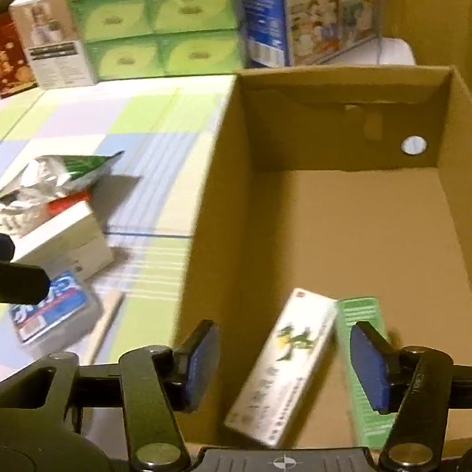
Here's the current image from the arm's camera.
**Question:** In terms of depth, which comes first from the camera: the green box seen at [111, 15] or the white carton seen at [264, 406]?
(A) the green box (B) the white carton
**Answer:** B

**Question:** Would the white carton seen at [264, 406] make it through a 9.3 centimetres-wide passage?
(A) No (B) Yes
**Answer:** B

